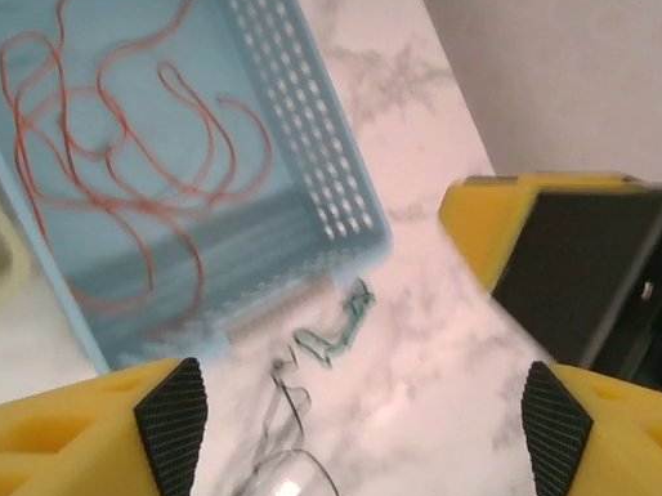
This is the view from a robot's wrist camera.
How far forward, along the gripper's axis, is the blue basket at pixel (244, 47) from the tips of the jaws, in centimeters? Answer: 34.8 cm
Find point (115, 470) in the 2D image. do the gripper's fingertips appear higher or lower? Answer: Higher
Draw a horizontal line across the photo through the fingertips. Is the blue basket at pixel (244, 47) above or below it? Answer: Above
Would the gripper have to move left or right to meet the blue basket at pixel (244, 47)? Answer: Left
